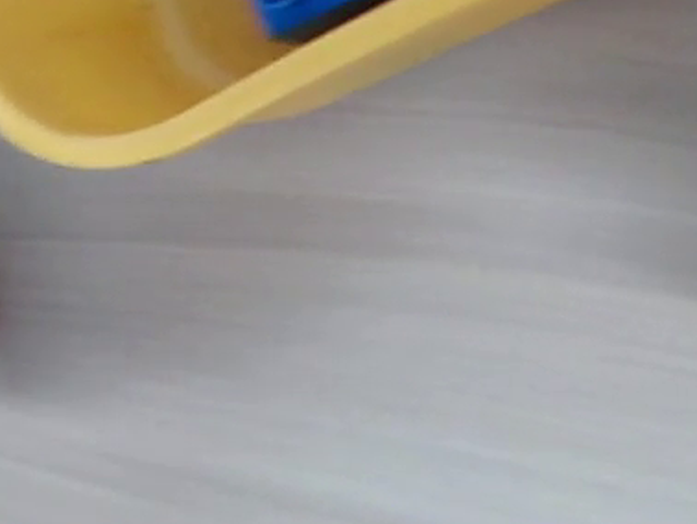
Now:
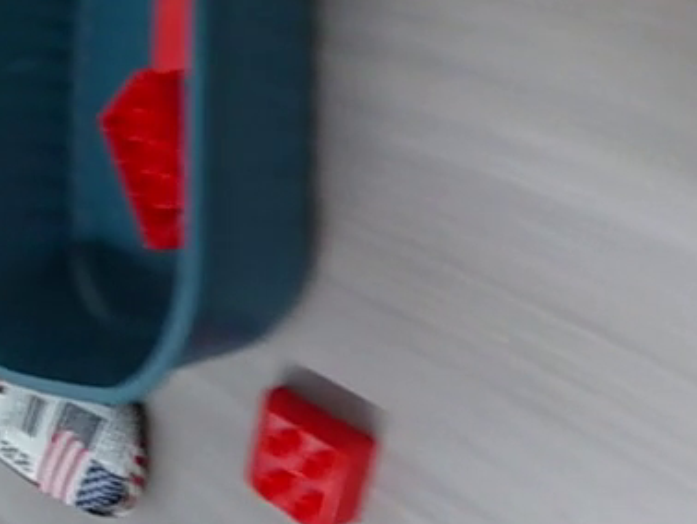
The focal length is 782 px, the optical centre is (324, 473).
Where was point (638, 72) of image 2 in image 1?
out of view
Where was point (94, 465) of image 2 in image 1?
out of view
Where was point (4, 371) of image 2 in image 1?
out of view
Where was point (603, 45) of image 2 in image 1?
out of view
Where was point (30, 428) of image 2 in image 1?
out of view
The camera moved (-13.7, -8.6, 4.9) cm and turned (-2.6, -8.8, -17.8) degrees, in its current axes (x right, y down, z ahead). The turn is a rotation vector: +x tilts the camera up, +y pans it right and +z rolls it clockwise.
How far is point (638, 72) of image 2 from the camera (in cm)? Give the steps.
Match in image 1: out of view, so can't triangulate
Depth ≈ 17.1 cm
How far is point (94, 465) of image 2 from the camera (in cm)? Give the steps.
Match in image 1: out of view, so can't triangulate
Depth ≈ 32.3 cm
